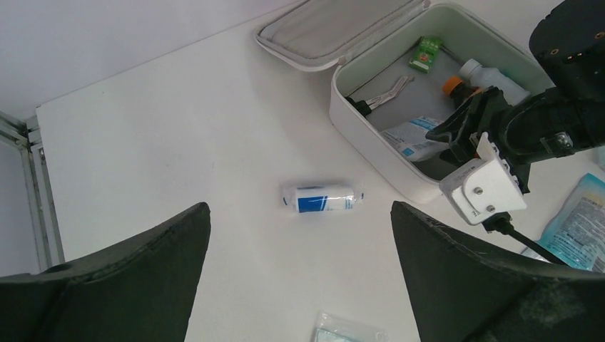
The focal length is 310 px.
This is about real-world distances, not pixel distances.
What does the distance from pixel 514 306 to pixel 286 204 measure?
1.261 feet

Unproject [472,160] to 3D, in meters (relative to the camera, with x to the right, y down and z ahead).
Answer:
(0.144, -0.011, 0.264)

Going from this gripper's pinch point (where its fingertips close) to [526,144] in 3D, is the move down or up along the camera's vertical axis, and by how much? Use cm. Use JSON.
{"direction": "up", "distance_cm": 4.2}

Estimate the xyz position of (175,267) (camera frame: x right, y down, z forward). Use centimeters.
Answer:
(-4.6, 3.3, 10.8)

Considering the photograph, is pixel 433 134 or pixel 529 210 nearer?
pixel 433 134

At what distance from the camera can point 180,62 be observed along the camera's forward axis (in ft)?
1.811

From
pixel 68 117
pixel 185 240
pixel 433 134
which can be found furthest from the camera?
pixel 68 117

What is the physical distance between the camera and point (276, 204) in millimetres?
447

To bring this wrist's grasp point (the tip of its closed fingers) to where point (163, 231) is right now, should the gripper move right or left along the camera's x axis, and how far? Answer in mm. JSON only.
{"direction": "left", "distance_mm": 46}

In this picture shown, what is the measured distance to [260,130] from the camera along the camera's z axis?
494mm

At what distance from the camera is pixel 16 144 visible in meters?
0.527

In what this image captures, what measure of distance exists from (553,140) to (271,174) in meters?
0.335

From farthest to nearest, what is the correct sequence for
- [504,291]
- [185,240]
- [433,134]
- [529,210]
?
1. [529,210]
2. [433,134]
3. [185,240]
4. [504,291]

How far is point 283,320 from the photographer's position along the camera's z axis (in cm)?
38.9

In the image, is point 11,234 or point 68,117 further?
point 68,117

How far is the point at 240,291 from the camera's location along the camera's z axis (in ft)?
1.326

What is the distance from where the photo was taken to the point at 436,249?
3.90 inches

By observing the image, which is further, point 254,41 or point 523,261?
point 254,41

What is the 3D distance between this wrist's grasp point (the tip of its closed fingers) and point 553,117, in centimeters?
23.0

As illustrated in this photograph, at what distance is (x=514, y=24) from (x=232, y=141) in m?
0.549

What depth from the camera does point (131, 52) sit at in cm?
52.6

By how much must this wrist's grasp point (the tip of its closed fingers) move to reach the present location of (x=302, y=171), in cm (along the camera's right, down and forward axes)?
(-0.2, -2.1, 31.5)

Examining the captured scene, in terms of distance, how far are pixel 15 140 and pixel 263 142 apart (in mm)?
438

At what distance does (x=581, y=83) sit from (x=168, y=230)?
0.886ft

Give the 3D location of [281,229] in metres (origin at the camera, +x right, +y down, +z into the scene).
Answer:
(-0.033, 0.078, 0.433)

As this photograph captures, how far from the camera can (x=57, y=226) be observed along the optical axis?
0.454 m

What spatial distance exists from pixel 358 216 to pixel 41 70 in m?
0.542
